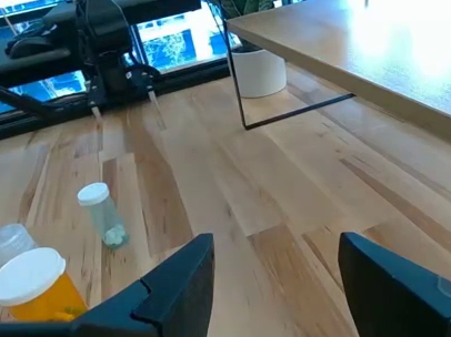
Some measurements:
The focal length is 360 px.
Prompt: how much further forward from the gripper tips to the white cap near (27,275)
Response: 10.4 centimeters.

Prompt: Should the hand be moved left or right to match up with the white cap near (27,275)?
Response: Left.

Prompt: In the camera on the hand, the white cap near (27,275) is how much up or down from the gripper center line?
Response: Down 8.2 centimeters.

